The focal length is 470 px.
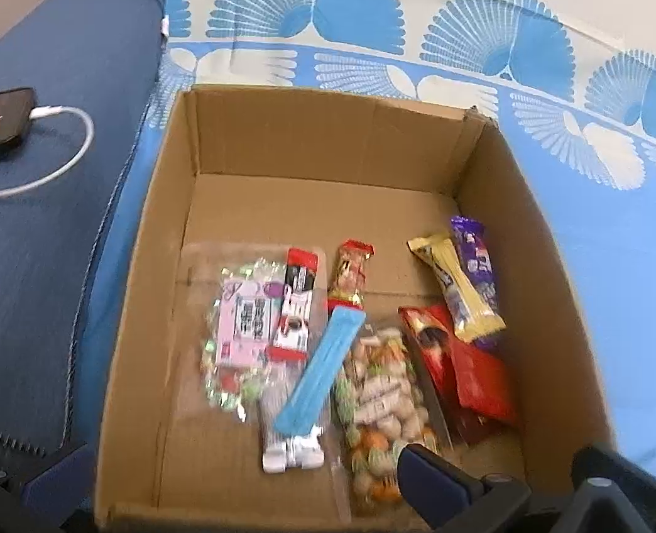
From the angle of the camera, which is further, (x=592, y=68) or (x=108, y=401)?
(x=592, y=68)

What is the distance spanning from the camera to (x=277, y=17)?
564mm

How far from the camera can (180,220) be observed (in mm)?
370

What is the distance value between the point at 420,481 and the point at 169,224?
0.271m

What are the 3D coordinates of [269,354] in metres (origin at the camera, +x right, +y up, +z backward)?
(-0.039, -0.058, -0.307)

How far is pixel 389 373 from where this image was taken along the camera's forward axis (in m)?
0.308

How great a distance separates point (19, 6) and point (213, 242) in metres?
0.797

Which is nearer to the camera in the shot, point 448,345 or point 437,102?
point 448,345

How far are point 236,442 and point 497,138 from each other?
1.084 feet

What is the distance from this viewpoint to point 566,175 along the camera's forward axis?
582 millimetres

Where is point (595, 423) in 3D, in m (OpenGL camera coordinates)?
(0.166, -0.085, -0.237)

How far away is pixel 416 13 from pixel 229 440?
59.2 centimetres

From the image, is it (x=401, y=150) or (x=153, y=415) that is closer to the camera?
(x=153, y=415)

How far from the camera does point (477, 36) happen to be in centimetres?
60.5

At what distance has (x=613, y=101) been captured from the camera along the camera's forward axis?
663 millimetres

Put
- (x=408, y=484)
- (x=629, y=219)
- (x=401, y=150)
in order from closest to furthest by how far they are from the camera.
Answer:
1. (x=408, y=484)
2. (x=401, y=150)
3. (x=629, y=219)

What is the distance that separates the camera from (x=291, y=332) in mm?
317

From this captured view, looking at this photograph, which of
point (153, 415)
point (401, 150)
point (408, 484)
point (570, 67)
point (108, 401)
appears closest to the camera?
point (408, 484)

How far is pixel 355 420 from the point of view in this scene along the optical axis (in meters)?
0.287

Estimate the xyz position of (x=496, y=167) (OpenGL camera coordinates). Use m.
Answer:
(0.151, 0.090, -0.393)

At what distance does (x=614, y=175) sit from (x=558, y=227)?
0.698 feet

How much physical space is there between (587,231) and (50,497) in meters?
0.595

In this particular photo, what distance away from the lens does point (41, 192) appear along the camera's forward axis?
0.895 feet
